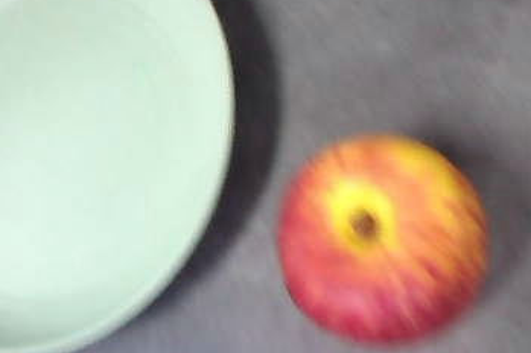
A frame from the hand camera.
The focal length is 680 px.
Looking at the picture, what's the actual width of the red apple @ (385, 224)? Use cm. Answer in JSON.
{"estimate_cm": 6.9}
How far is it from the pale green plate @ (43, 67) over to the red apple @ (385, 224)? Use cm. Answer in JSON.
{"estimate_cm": 20.9}
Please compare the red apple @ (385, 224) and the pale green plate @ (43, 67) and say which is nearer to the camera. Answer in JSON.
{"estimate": "red apple"}
